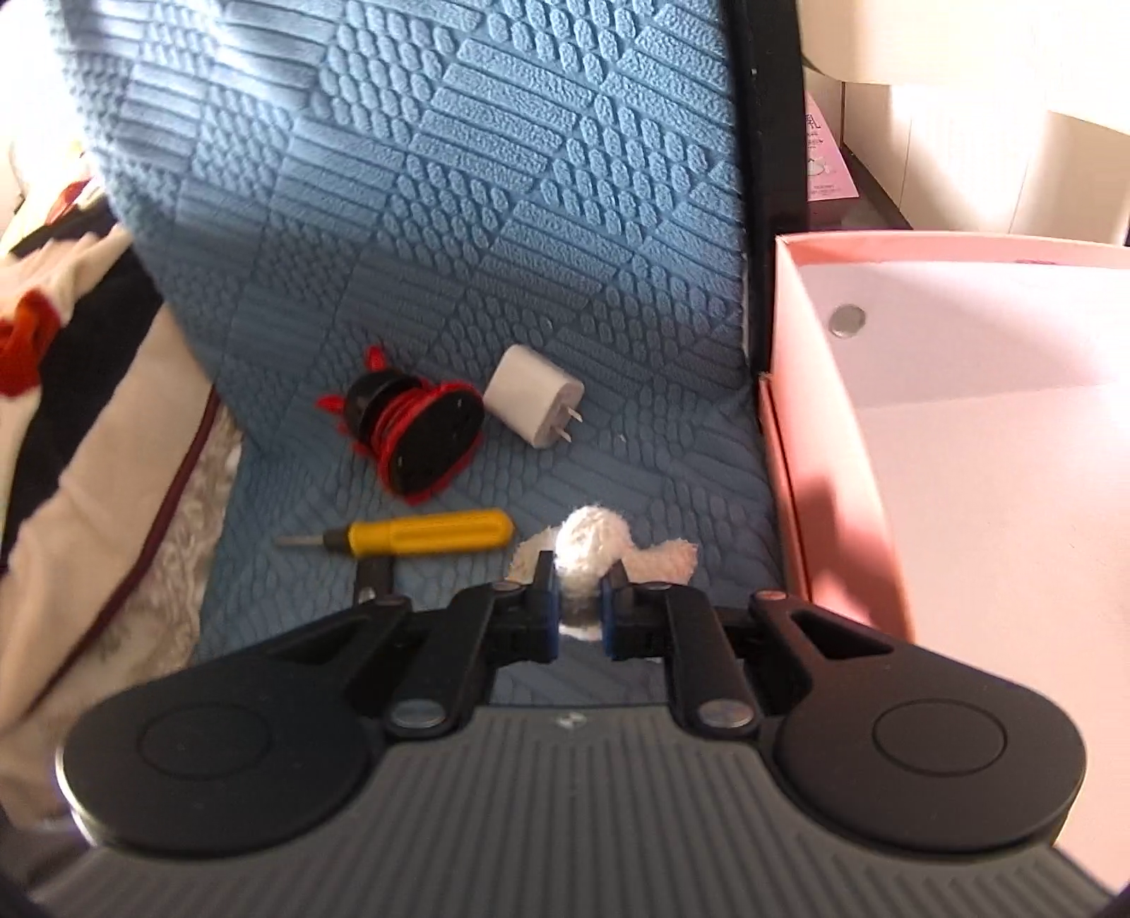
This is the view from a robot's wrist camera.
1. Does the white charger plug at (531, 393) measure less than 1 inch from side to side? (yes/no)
no
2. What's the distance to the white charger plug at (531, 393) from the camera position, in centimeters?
roughly 29.4 centimeters
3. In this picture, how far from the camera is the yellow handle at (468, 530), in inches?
roughly 10.7 inches
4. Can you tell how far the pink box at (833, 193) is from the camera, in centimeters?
roughly 91.6 centimeters
